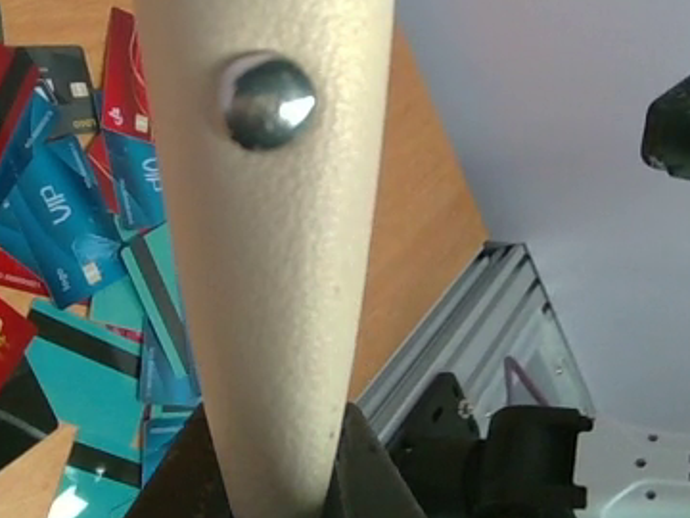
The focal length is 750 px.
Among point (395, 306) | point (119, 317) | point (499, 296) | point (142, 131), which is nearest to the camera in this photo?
point (119, 317)

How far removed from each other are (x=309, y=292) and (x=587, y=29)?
26.89 inches

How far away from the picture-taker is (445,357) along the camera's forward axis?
0.668 m

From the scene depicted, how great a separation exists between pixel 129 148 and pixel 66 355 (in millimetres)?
126

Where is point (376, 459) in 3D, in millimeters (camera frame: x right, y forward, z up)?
(3, 79, -20)

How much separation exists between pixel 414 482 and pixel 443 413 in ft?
0.287

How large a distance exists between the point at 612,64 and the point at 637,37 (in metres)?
0.031

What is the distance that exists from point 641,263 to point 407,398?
29.7 centimetres

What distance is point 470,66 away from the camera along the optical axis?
0.735m

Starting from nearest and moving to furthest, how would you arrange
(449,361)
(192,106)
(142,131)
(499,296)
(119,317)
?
(192,106)
(119,317)
(142,131)
(449,361)
(499,296)

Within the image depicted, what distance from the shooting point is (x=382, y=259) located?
24.67 inches

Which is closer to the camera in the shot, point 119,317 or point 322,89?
point 322,89

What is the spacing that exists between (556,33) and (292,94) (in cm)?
69.4

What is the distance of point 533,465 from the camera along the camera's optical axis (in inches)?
19.65

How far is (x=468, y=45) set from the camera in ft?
2.381

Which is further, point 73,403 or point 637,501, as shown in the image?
point 637,501

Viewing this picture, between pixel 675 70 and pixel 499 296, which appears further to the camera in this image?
pixel 499 296

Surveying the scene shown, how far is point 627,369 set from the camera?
2.742ft

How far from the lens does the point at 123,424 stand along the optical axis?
0.415m

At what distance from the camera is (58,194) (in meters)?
0.396

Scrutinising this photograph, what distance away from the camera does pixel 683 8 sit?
0.628 meters

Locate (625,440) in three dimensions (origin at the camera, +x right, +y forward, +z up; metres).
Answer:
(0.168, 0.484, -0.108)

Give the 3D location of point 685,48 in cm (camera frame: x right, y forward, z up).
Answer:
(28.6, 64.3, 17.8)
